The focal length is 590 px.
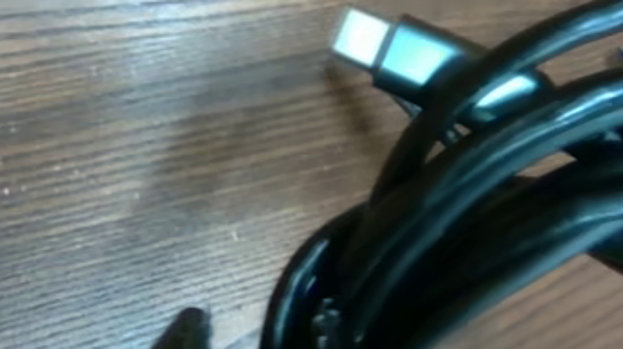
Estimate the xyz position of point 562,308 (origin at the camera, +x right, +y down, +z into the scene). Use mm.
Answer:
(116, 62, 284)

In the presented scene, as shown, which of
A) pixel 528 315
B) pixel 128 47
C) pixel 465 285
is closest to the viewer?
pixel 465 285

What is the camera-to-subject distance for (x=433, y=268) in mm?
104

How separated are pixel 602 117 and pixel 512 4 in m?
0.158

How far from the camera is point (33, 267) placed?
18.9 centimetres

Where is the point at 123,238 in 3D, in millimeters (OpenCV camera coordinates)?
(-65, 22, 199)

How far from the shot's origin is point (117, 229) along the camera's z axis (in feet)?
0.648

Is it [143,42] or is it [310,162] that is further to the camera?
[310,162]

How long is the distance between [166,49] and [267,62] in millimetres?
36

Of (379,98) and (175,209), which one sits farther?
(379,98)

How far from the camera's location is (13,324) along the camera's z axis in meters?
0.190

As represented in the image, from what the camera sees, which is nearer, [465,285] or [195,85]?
[465,285]

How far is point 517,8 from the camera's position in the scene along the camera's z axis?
24.5 cm

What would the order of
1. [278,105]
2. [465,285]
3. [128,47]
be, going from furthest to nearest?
[278,105], [128,47], [465,285]

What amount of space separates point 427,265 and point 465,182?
0.61 inches

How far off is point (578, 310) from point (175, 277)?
19.3 centimetres

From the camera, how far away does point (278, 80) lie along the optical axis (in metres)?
0.210

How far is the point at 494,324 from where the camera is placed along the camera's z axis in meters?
0.270

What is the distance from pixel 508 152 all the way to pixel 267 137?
123 millimetres

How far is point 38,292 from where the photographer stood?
191mm

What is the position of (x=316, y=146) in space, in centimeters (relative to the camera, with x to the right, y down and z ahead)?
(0.1, -1.1, 22.0)

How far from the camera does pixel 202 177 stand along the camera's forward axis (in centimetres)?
20.6

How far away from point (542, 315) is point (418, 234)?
20.8 cm
